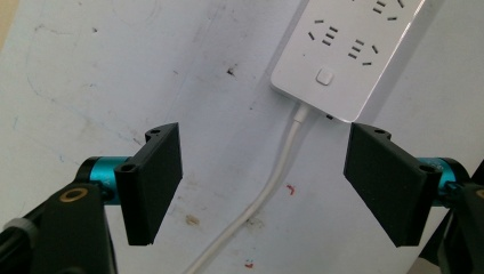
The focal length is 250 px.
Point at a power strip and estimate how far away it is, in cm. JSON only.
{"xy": [348, 51], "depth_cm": 21.2}
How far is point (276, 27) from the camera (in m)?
0.245
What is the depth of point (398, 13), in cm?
20.8
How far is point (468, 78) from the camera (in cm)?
23.1
